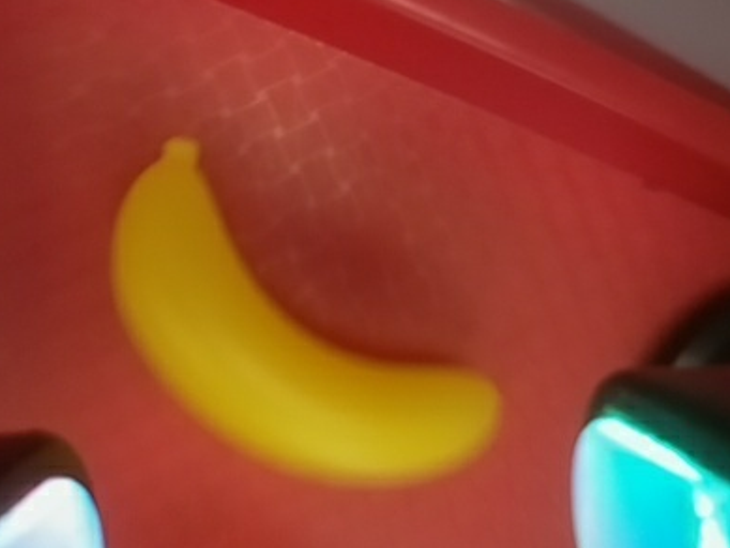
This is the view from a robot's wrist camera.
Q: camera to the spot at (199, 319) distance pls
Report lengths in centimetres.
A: 11.4
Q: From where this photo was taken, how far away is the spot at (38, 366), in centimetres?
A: 12.4
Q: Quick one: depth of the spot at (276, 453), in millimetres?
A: 121
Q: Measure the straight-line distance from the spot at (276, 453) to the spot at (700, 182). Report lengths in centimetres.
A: 11.4
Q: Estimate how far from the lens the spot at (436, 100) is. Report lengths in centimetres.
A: 13.3
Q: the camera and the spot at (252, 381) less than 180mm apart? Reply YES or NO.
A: YES.
